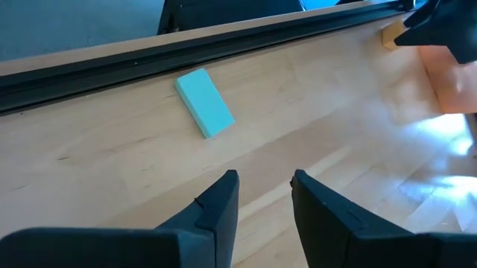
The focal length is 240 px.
- the teal block z distance from camera: 22.4 cm
- the black rail z distance from camera: 24.0 cm
- approx. length of the teal block: 6.1 cm
- the teal block_width: 3.3 cm
